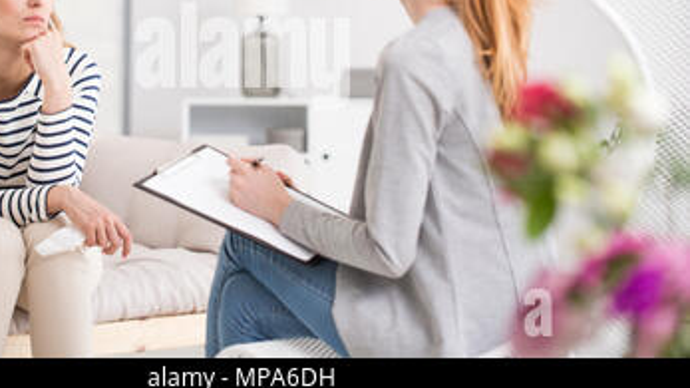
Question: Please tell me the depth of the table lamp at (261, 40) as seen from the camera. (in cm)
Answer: approx. 495.7 cm

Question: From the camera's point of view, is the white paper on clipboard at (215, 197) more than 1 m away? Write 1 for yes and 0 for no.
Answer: 1

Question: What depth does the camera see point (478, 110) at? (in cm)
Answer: approx. 186.2 cm

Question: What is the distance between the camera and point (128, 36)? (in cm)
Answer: approx. 514.9 cm

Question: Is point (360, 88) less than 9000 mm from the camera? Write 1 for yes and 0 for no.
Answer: 1

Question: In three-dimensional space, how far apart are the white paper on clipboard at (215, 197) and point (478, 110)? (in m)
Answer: approx. 0.419 m

